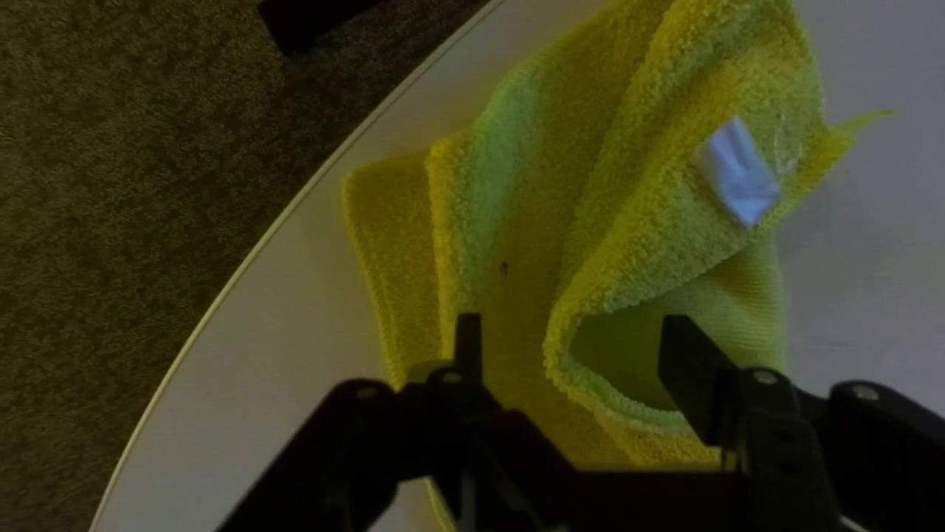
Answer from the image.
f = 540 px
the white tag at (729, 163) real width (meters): 0.017
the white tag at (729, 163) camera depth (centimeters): 15.9
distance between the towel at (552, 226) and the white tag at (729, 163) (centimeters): 6.2
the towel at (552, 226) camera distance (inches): 7.8
